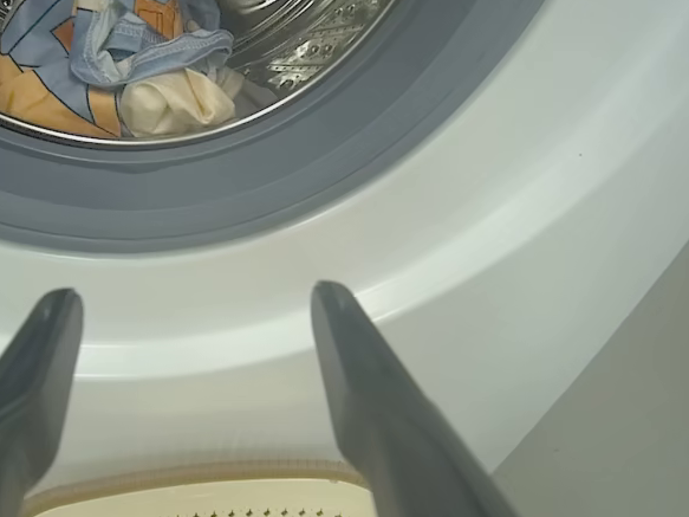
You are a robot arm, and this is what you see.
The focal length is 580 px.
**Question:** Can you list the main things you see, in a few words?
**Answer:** Washing machine, clothes, gripper fingers, cream perforated container

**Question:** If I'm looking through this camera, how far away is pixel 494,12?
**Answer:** Approximately 21.5 cm.

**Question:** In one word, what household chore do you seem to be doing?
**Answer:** Laundry

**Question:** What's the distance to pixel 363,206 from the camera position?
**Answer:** Approximately 27.3 cm.

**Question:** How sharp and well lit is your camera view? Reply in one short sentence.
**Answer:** The view is adequately lit but a little soft, with the gripper fingers blurred.

